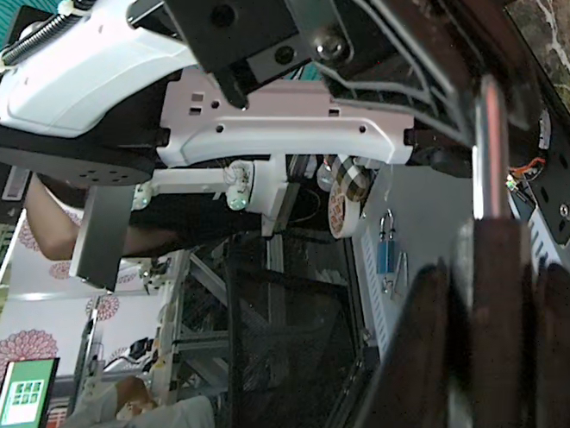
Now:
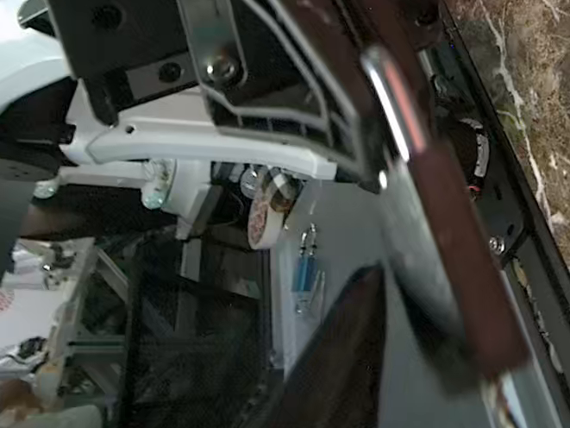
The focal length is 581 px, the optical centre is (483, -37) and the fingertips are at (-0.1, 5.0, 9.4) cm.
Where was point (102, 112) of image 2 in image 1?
[231, 96]
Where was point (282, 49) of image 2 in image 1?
[378, 28]
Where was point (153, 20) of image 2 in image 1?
[262, 11]
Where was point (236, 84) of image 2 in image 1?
[345, 60]
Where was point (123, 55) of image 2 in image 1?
[243, 45]
